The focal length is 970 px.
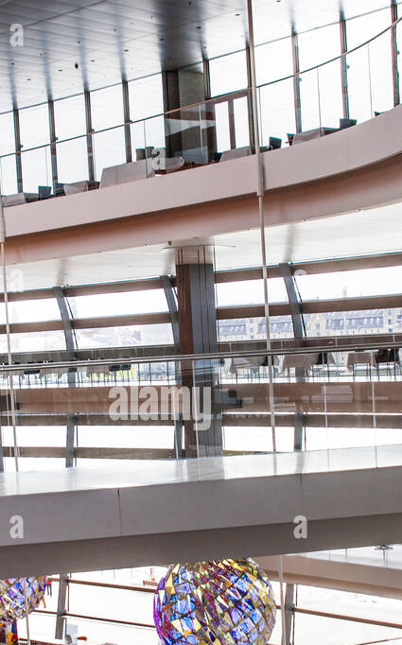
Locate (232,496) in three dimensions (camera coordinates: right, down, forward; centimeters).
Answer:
(24, 133, 736)

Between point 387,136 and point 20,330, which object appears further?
point 20,330

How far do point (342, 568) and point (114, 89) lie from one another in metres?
9.94

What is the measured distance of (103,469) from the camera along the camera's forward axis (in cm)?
828

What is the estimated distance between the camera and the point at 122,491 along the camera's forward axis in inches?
280

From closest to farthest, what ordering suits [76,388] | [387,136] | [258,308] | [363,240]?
[76,388], [387,136], [363,240], [258,308]

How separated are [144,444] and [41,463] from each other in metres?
0.93

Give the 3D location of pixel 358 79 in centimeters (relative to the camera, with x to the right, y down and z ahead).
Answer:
(194, -298, 1263)

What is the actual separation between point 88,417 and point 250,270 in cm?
1236

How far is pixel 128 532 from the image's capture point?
23.4 ft

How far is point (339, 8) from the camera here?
14965mm

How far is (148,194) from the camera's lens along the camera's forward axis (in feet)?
42.9

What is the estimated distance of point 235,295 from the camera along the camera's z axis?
2066 cm

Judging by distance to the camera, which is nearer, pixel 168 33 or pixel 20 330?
pixel 168 33

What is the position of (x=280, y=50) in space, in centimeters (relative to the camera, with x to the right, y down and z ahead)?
(135, -464, 1755)

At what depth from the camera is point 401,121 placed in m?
10.0

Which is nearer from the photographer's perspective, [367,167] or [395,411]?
[395,411]

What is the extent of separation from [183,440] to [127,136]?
785cm

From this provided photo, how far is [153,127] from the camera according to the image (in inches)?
574

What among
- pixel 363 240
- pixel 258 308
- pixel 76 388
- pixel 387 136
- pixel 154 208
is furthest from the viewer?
pixel 258 308

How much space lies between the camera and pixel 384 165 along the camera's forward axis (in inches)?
441

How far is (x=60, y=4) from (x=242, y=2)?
8.36ft

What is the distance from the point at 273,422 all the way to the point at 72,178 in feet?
29.0
